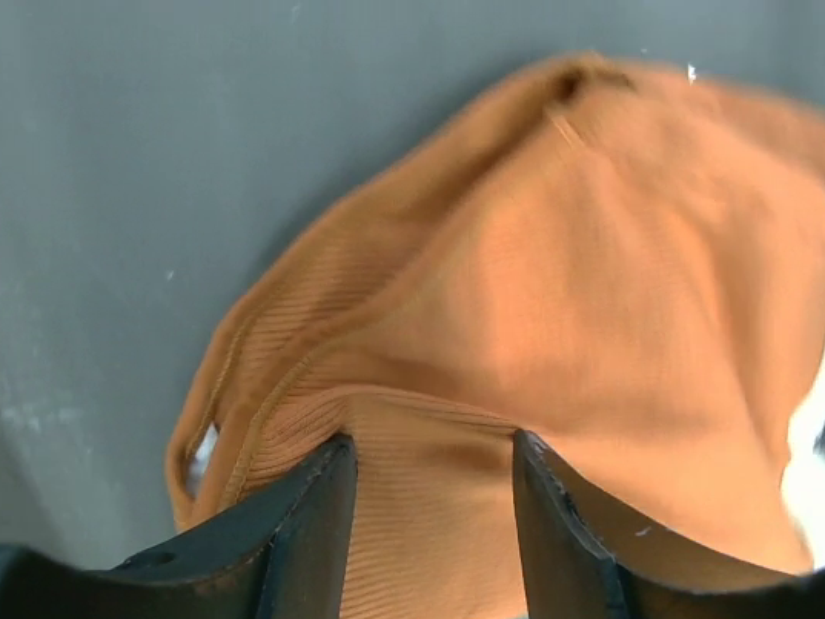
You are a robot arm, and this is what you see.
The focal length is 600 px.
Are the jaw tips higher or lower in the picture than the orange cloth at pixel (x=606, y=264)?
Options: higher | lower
lower
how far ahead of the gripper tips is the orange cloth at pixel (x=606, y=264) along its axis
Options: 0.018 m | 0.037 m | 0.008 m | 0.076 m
0.037 m
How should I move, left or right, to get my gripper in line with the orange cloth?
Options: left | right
right
